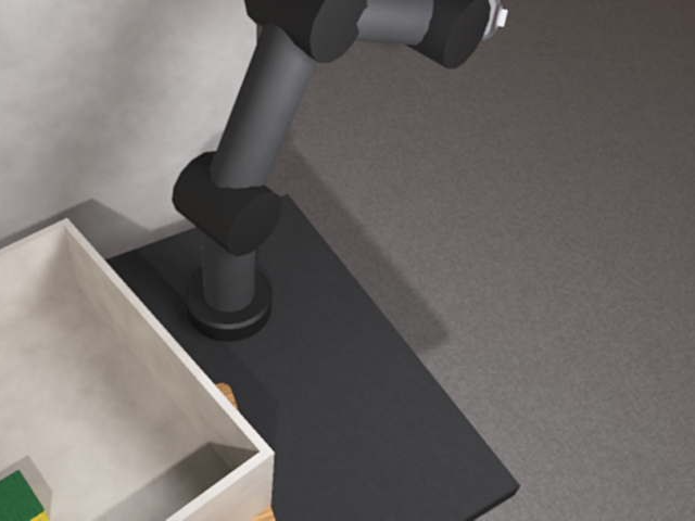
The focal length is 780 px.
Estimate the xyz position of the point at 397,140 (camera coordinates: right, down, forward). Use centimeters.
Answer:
(16.3, -38.8, 253.0)

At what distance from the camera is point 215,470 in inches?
34.13

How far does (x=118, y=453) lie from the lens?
86.8 centimetres

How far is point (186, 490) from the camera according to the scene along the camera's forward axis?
848 mm

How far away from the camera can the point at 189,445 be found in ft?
2.899

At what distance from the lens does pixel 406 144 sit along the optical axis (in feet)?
8.266

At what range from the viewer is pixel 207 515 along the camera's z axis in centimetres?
74.3

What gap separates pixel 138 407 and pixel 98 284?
0.511 feet

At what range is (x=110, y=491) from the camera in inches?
33.01

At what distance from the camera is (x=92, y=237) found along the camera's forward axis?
1.191 meters

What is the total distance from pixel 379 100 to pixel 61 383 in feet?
6.327

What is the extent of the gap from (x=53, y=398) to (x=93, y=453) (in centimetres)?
9.0

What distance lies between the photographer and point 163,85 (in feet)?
3.509

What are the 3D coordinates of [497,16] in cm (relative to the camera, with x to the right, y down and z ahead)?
(18.5, -30.1, 96.8)

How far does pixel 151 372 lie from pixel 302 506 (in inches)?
9.65

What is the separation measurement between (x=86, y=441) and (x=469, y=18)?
631mm

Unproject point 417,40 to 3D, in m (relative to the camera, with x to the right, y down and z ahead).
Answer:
(0.076, -0.240, 0.853)
